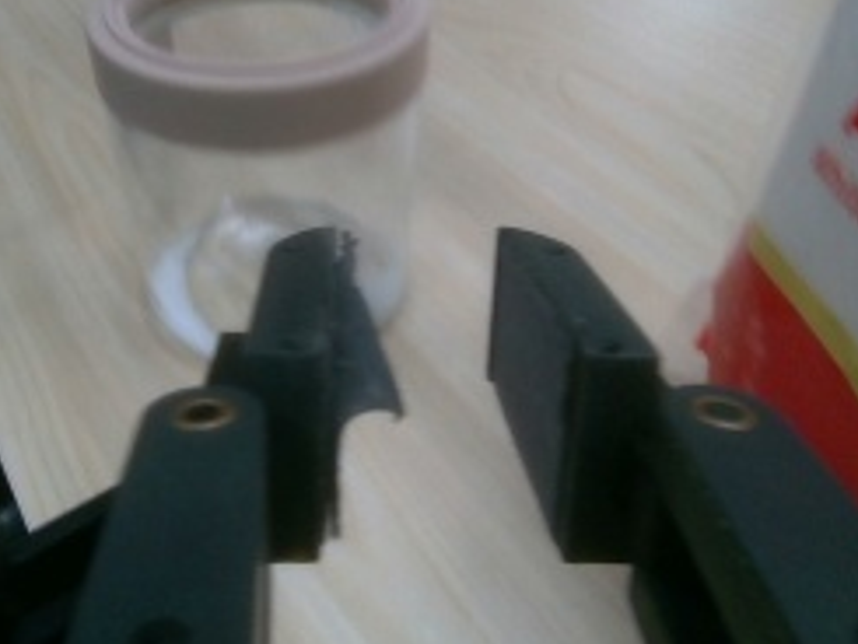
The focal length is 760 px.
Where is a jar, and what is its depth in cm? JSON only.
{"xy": [257, 33], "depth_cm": 20.6}
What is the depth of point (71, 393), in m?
0.207
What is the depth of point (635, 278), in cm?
24.1
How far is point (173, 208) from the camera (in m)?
0.181
